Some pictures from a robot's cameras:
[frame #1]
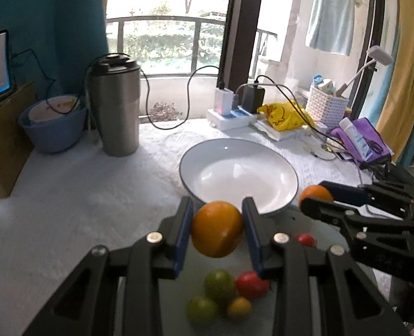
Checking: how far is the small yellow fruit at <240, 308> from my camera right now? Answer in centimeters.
The small yellow fruit at <240, 308> sits about 13.1 centimetres away.
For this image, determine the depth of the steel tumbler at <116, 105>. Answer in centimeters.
I'd estimate 25.4 centimetres.
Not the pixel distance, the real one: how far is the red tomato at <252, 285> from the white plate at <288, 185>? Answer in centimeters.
Roughly 16.6 centimetres in a straight line.
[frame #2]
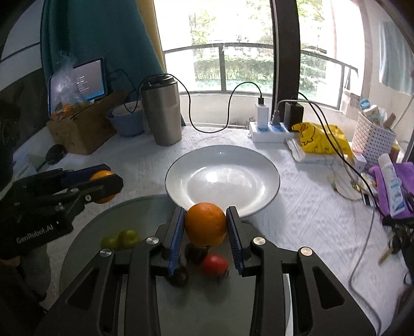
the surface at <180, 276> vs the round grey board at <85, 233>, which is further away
The round grey board at <85, 233> is deeper.
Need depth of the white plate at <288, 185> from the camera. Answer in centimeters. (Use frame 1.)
It's roughly 26.5 centimetres from the lens.
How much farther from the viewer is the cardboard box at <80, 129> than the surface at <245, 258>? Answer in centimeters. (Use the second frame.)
Approximately 26.7 centimetres.
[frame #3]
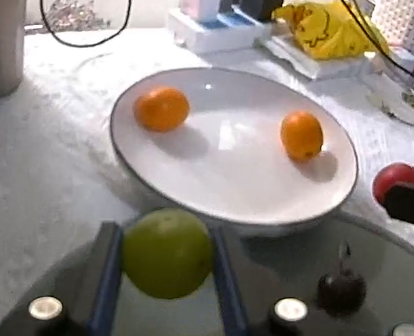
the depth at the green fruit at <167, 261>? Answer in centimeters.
11.3 centimetres, roughly.
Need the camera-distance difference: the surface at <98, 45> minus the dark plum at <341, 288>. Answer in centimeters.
by 19.3 centimetres
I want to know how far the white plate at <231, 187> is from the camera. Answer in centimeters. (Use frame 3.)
The camera is 26.4 centimetres from the white plate at <231, 187>.
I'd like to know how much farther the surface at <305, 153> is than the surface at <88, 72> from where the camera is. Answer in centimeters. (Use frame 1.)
The surface at <305, 153> is 16.1 centimetres farther back.
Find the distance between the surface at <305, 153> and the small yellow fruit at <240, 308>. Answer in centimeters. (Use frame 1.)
The distance is about 34.9 centimetres.
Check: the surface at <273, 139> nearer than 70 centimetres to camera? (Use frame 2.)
yep
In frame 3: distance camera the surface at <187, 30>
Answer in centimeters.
Roughly 41.2 centimetres from the viewpoint.
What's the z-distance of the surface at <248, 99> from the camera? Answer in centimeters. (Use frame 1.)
Its depth is about 44.1 centimetres.
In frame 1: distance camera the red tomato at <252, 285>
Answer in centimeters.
Maybe 14.7 centimetres.
